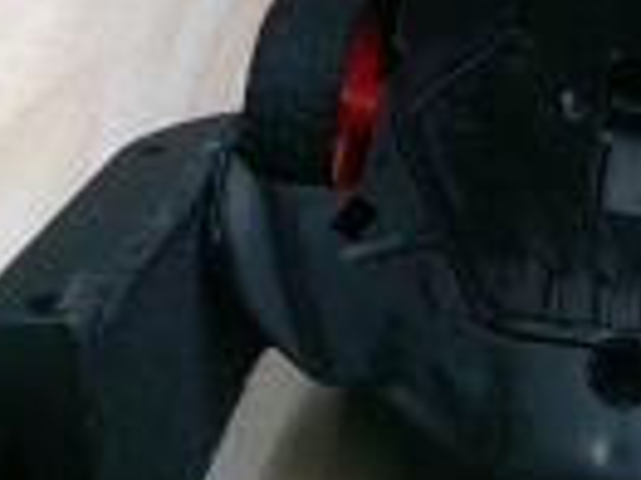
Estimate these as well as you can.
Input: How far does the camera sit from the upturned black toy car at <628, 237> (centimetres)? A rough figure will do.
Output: The camera is 7 centimetres from the upturned black toy car at <628, 237>.
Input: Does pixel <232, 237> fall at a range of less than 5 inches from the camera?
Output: yes
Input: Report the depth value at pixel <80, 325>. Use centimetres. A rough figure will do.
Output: It's roughly 7 centimetres from the lens.
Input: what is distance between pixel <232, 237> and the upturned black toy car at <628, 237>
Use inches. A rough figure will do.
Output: My estimate is 1 inch.
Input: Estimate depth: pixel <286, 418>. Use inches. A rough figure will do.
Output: That's 5 inches.
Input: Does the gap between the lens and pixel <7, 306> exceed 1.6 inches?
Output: yes
